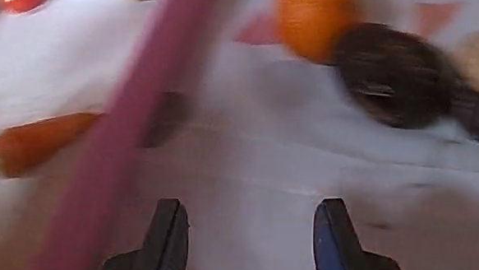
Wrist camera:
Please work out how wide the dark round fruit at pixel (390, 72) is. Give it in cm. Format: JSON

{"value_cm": 4.7}

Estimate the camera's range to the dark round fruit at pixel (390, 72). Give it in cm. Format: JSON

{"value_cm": 17.3}

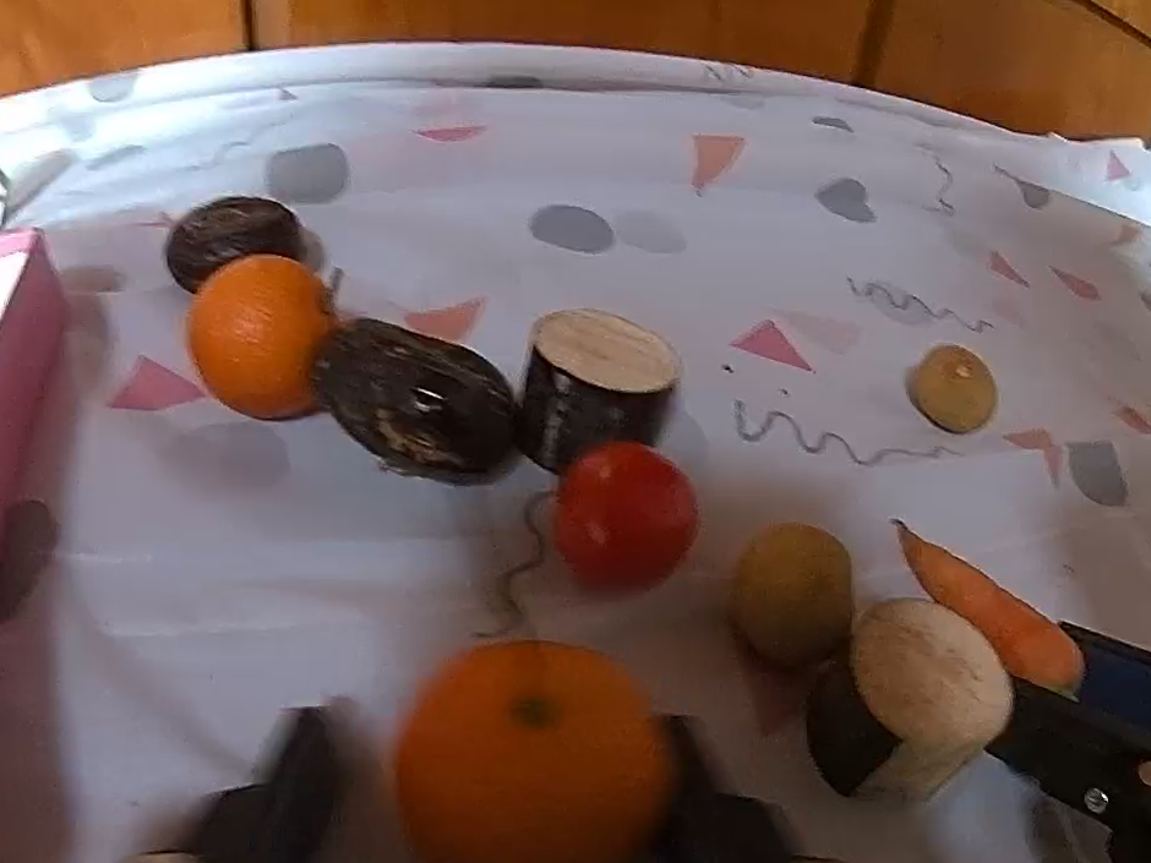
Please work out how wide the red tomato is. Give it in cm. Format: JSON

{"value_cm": 2.9}

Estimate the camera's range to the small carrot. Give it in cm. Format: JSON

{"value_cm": 12.8}

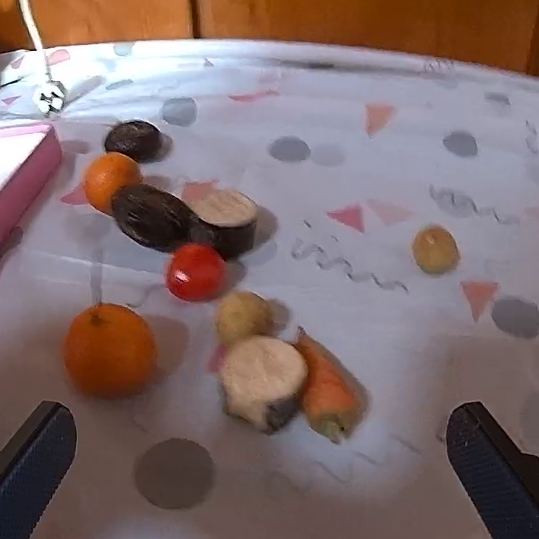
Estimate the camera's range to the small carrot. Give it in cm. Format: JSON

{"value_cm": 16.6}

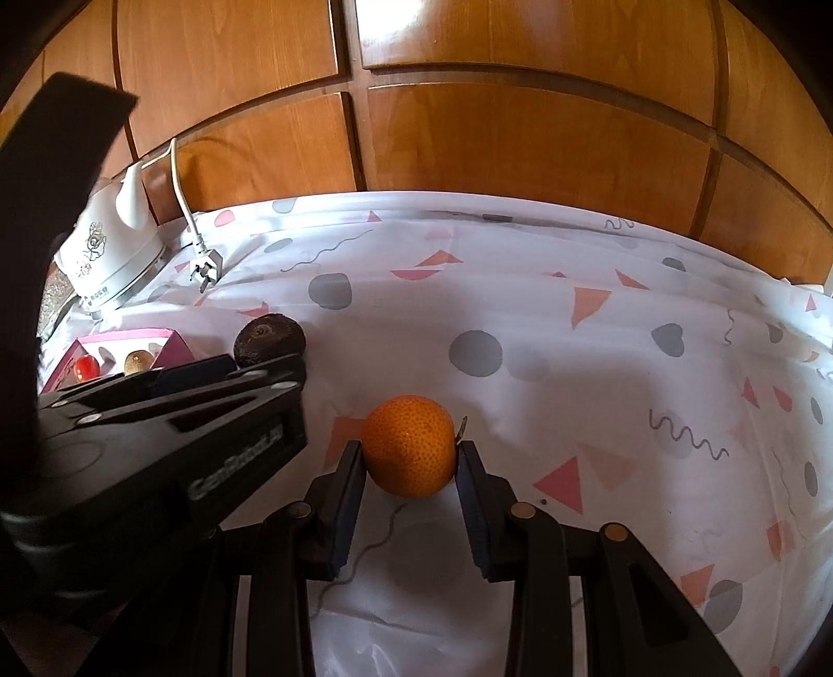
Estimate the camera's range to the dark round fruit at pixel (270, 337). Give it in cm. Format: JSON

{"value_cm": 16.7}

